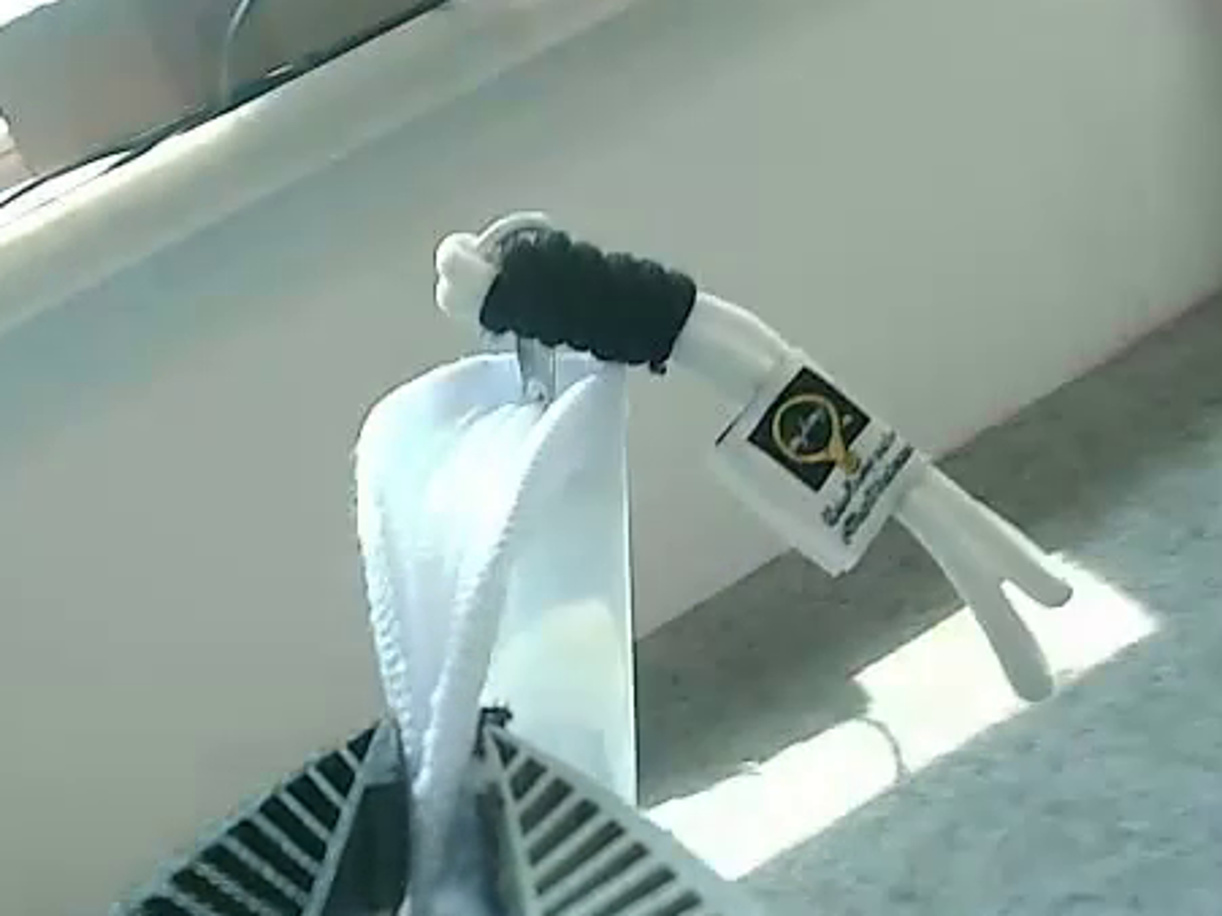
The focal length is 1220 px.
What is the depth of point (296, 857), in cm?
10.7
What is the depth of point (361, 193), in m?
0.460
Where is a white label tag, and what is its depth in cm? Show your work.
Location: (808, 459)
Endpoints: (770, 521), (862, 410)
Size in the image = √((862 - 770)² + (521 - 410)²) = 144 px
Physical size ≈ 2.4 cm
Depth = focal length × physical size / size in the image = 1220 × 2.4 / 144 = 20.3 cm
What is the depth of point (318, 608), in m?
0.502
